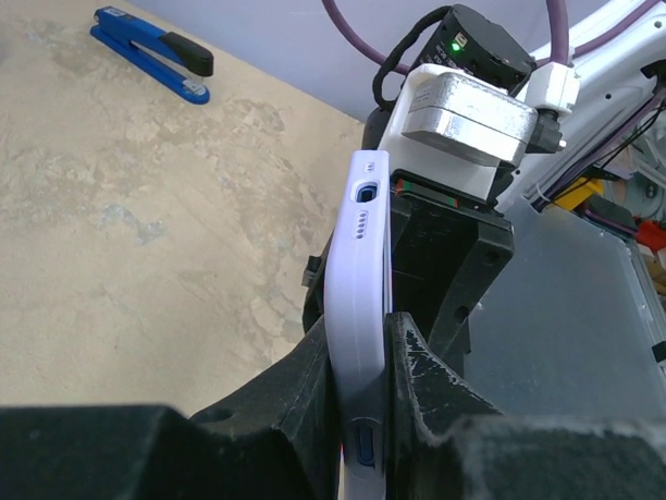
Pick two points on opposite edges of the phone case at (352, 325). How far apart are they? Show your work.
True size ≈ 1.2 cm
Edges: (325, 325), (383, 325)
Size in the image = 383 - 325 = 58 px
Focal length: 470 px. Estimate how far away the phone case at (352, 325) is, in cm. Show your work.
Depth = focal length · true size / size in the image = 470 · 1.2 / 58 = 9.7 cm
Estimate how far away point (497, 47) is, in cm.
24.5
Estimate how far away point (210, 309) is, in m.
0.433
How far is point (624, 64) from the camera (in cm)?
35.9
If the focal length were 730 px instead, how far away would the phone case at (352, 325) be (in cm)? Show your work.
Depth = focal length · true size / size in the image = 730 · 1.2 / 58 = 15.1 cm
